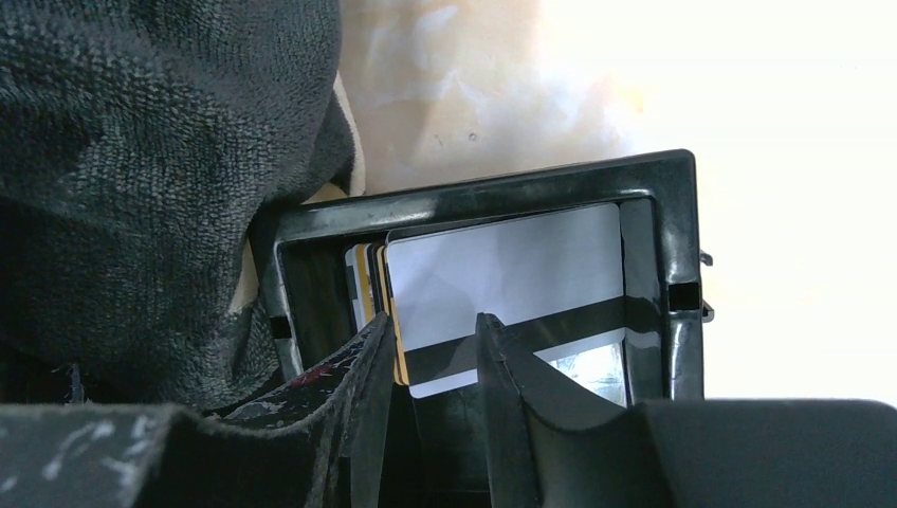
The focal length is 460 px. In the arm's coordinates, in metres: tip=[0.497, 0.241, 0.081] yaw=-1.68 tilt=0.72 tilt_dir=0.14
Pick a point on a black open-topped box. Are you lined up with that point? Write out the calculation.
Black open-topped box: at (645, 182)
Spot straight below the gripper: (436, 320)
Error right in the image ≈ 0.058 m
Error up in the image ≈ 0.045 m
Image right, in the arm's axes = (cos(yaw), sin(yaw)) = (cos(-1.68), sin(-1.68)) = (-0.109, -0.994)
Image up, in the arm's axes = (-sin(yaw), cos(yaw)) = (0.994, -0.109)
Move = error right · image right + error up · image up = 0.058 · (-0.109, -0.994) + 0.045 · (0.994, -0.109) = (0.038, -0.063) m
New position = tip + move = (0.497, 0.241) + (0.038, -0.063) = (0.535, 0.178) m
Distance to move = √(0.038² + (-0.063)²) = 0.074 m
Lined up (within 0.02 m)? 0.074 ≥ 0.02, so no
